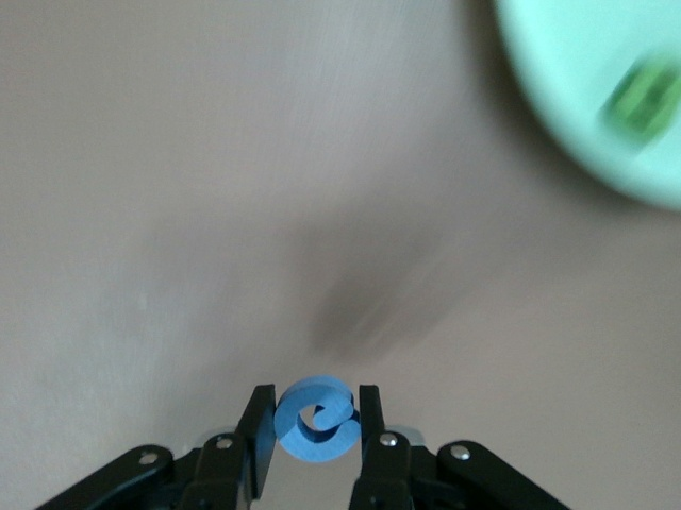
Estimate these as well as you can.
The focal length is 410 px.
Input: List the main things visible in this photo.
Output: Black gripper, blue spiral-shaped piece, pale green dish, green object, grey surface
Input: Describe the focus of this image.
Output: The gripper and the piece it holds are fairly sharp, while the dish and the object on it are blurred.
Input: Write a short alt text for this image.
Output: A black gripper holds a blue spiral-shaped piece above a grey surface, with a pale green dish holding a green object in the corner.
Input: Please report the distance between the lens and pixel <228, 449>. [inches]
Output: 4.4
Input: Could you figure out which of pixel <516, 242> and pixel <463, 459> is farther away?
Output: pixel <516, 242>
Input: The blurred green letter near <642, 98> — depth, in inches?
Output: 6.5
